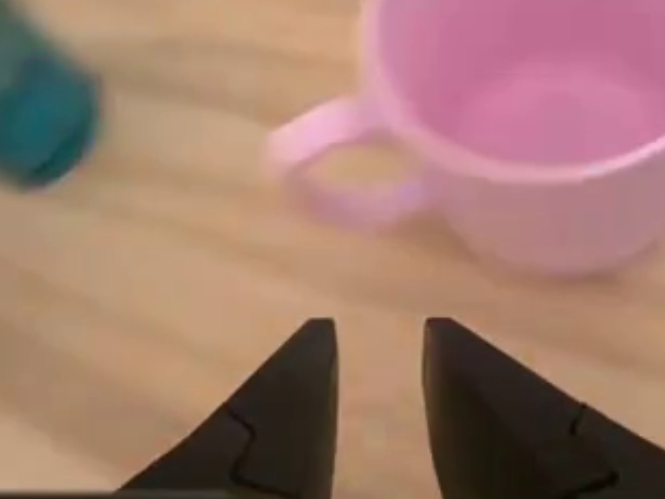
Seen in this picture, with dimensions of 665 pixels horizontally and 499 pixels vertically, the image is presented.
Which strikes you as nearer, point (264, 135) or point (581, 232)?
point (581, 232)

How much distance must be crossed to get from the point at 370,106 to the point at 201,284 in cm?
11.6

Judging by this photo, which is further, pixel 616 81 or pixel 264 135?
pixel 264 135

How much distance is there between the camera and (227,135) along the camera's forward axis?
28.1 cm

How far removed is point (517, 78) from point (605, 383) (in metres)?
0.101

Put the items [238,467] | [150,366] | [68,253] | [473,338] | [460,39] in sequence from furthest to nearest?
1. [68,253]
2. [150,366]
3. [460,39]
4. [473,338]
5. [238,467]

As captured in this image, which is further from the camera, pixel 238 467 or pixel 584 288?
pixel 584 288

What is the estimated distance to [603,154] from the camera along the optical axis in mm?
225

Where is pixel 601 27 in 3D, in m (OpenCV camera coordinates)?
(0.081, -0.067, 0.210)

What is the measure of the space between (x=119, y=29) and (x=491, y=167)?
0.768ft

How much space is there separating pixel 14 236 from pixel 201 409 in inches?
4.83

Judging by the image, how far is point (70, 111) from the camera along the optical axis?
291 mm

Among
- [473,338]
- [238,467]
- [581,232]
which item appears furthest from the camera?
[581,232]

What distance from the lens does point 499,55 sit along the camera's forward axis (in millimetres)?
221

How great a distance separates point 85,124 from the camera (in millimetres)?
299

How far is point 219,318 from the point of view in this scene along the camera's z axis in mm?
254

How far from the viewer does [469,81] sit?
224 millimetres

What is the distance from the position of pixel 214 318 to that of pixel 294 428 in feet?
0.619

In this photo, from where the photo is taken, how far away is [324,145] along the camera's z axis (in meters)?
0.177

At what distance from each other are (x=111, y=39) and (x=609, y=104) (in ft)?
0.730

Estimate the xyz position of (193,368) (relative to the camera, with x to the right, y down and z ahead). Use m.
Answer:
(-0.050, 0.042, 0.251)

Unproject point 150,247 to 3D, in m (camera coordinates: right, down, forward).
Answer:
(-0.072, -0.001, 0.274)

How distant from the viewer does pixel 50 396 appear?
266 mm
